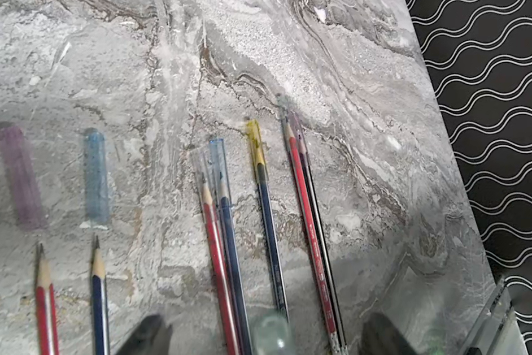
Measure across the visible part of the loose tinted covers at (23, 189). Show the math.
Actual size ≈ 4.8 cm
Edge pixels: (7, 124), (34, 229)
Size in pixels = √((34 - 7)² + (229 - 124)²) = 108 px
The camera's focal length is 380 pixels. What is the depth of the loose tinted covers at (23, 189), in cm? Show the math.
Depth = focal length × actual size / size in pixels = 380 × 4.8 / 108 = 16.9 cm
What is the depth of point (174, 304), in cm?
21.8
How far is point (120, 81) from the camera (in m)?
0.232
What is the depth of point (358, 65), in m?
0.466
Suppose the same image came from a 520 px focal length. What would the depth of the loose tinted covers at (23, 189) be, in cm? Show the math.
Depth = focal length × actual size / size in pixels = 520 × 4.8 / 108 = 23.1 cm
